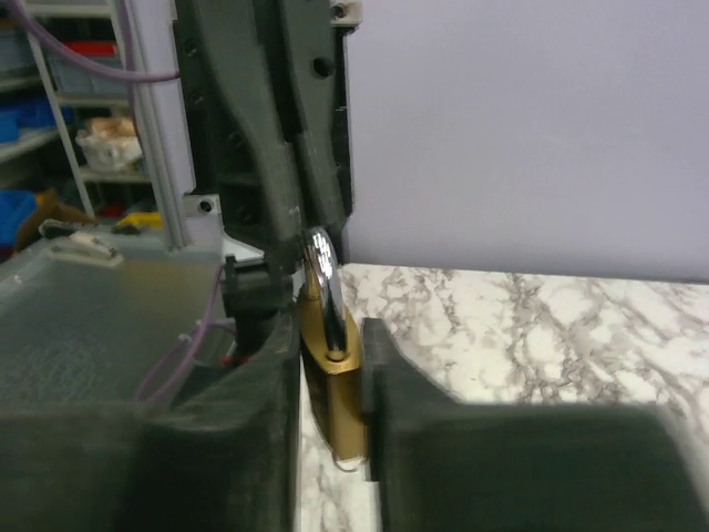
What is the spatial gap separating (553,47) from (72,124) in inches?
94.29

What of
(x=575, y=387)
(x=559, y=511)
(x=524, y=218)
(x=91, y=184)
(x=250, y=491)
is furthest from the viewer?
(x=91, y=184)

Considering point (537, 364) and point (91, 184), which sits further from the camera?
point (91, 184)

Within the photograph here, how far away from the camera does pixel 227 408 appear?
0.242 ft

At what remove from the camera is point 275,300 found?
53.4 cm

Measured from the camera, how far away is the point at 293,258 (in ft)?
0.428

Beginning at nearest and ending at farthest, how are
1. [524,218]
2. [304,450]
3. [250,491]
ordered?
[250,491] → [304,450] → [524,218]

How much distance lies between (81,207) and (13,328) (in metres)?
2.202

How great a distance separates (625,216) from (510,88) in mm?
307

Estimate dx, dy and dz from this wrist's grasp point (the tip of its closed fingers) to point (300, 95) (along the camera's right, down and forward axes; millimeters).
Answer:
(-13, -79, 4)

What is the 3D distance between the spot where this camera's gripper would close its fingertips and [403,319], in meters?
0.534

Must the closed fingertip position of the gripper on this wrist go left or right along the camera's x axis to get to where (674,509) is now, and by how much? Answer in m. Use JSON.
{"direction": "right", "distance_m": 0.029}

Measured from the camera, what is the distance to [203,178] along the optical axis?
196mm

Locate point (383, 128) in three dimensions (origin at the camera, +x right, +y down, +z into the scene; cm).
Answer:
(4.5, -23.3, 72.5)

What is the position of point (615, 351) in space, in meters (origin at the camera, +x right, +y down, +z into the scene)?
(0.368, 0.119, 0.614)

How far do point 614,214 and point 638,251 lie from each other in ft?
0.301

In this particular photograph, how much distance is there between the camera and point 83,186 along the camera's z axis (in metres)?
2.312

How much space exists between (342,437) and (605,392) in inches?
21.25

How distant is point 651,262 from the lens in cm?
78.7

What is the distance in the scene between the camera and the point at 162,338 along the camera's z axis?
2.065 feet

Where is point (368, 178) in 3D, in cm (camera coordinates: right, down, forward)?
(2.1, -15.8, 77.5)

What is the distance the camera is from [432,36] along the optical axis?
644 millimetres

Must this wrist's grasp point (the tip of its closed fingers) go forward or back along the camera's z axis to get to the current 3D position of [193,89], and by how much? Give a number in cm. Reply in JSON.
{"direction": "forward", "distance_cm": 2.8}

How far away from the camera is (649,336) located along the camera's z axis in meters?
0.642

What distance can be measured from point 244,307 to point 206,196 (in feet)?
1.146

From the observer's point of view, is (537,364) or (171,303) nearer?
(537,364)

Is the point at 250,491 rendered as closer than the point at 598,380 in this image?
Yes
